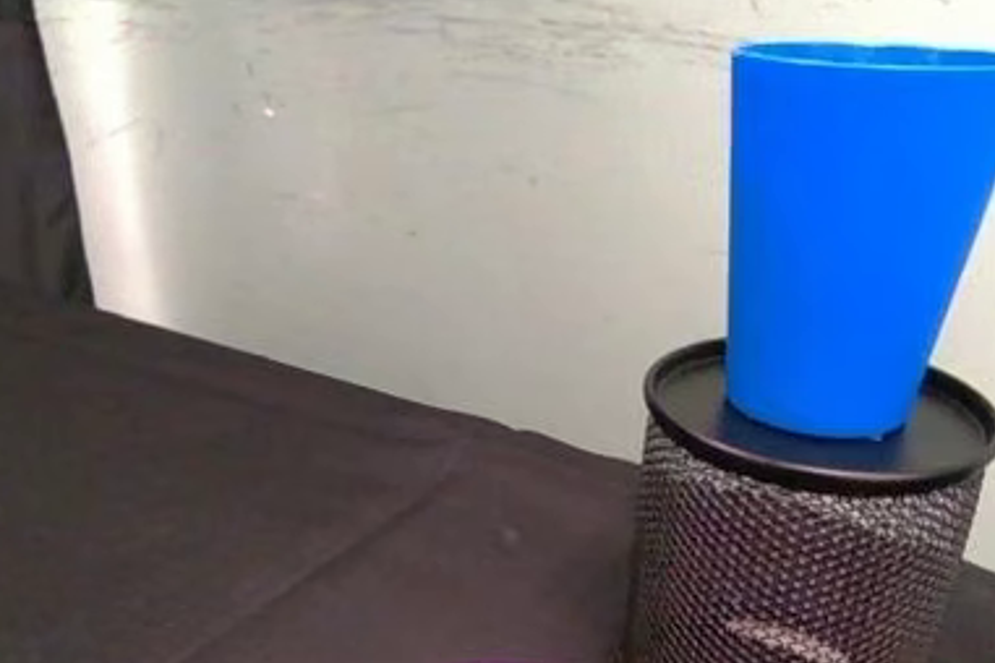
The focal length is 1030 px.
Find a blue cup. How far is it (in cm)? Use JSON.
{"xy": [868, 147], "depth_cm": 20.3}
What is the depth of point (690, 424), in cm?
24.3
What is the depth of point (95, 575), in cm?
35.6
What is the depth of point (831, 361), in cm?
23.1
